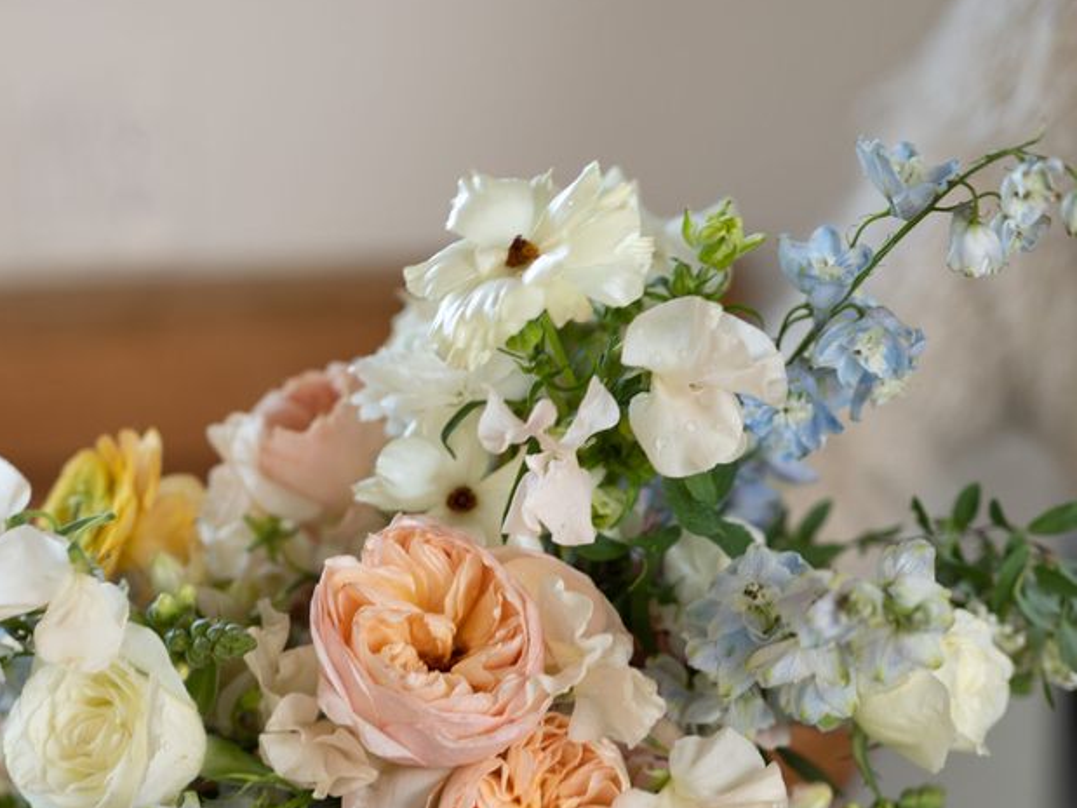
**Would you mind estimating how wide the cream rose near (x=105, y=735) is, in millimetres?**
57

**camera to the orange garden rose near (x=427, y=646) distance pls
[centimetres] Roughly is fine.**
77

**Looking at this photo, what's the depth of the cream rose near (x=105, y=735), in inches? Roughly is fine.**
30

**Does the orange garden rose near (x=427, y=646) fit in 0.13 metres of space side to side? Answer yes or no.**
Yes

